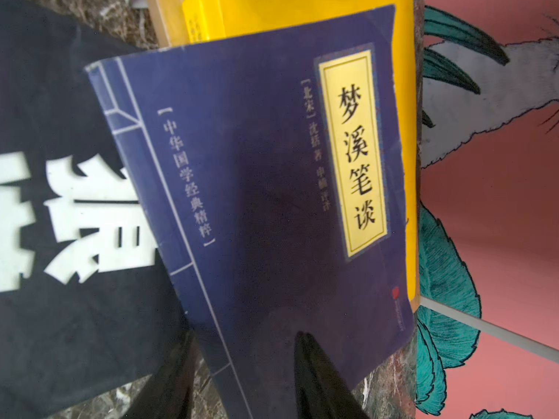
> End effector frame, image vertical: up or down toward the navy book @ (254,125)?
up
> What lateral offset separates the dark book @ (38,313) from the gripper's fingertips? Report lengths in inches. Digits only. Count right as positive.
-3.0
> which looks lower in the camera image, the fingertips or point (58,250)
the fingertips
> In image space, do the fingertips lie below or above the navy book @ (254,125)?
below
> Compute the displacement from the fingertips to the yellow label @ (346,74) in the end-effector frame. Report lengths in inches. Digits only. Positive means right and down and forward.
2.0, -3.4, 2.7
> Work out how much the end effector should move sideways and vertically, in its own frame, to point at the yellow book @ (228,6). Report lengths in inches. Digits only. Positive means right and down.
-0.2, -4.3
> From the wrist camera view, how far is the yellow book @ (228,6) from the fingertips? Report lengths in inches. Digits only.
4.8
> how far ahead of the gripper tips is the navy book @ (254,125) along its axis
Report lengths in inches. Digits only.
1.5
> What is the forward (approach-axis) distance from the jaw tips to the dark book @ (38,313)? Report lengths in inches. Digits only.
0.3
